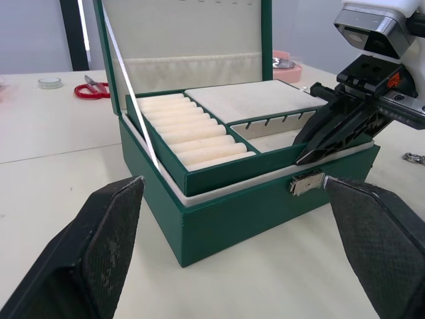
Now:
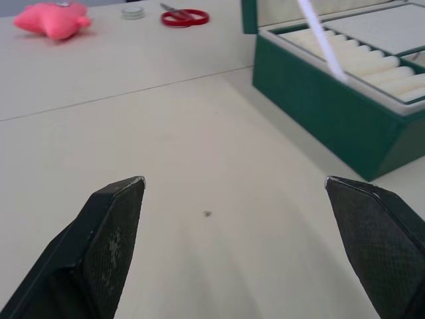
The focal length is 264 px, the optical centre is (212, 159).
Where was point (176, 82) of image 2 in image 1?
[51, 156]
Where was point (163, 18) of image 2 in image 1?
[77, 90]
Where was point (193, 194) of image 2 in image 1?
out of view
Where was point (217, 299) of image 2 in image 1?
out of view
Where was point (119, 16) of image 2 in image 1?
[36, 86]
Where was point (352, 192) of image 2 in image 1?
on the gripper
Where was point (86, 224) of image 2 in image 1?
on the gripper
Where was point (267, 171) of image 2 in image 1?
hidden
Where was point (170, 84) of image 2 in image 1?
[45, 157]
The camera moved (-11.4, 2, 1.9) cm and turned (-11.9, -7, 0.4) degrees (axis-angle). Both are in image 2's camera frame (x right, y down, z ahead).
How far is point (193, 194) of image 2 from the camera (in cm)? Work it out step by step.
Same point in image 1: out of view, so can't triangulate
Estimated depth ≈ 18.9 cm
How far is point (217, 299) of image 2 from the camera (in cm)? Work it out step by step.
Same point in image 1: out of view, so can't triangulate
Estimated depth ≈ 13.8 cm
